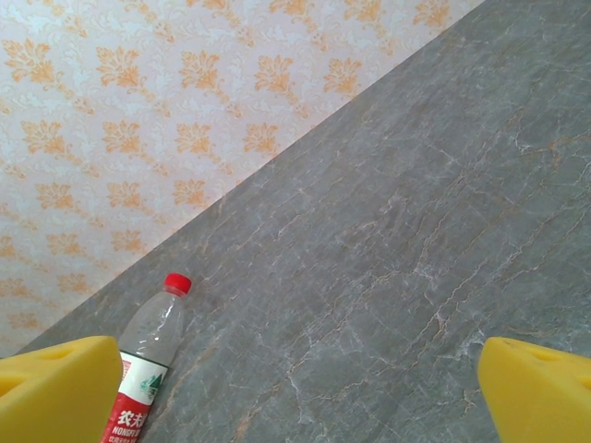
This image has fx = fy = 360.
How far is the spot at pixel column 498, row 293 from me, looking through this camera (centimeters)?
25.9 cm
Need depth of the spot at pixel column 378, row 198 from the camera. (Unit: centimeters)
37.8 cm
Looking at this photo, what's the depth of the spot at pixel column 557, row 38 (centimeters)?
36.1 cm
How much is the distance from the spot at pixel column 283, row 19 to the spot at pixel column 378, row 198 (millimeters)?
250 mm
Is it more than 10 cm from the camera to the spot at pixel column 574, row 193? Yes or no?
yes
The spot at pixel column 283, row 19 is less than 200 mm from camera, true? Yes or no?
no
